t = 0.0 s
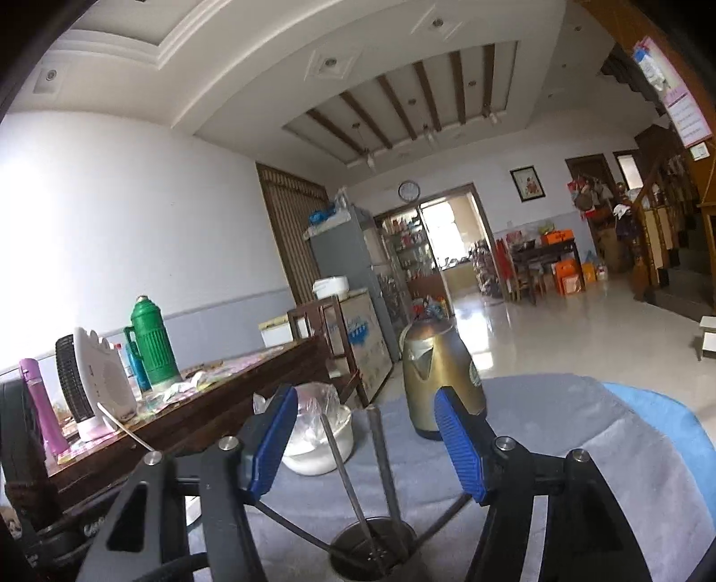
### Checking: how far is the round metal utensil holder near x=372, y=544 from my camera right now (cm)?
19.0

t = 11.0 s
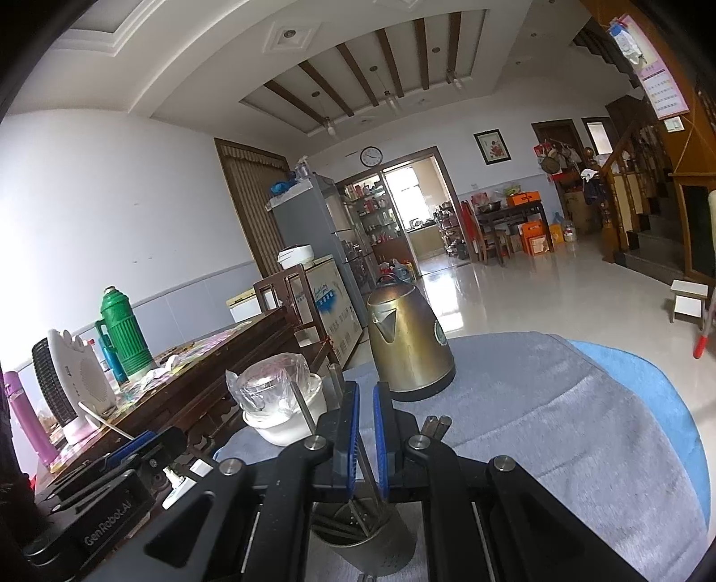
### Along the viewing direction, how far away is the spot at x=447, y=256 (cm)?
466.0

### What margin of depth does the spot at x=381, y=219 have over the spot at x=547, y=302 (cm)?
245.7

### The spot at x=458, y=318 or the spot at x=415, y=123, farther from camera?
spot at x=415, y=123

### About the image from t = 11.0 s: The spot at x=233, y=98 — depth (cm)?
172.3

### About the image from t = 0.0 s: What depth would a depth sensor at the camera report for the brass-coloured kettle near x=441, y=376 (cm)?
44.3

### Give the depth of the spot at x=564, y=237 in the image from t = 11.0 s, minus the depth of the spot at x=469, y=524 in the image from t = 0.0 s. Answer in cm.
300.0

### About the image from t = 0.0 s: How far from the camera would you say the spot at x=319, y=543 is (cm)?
17.4

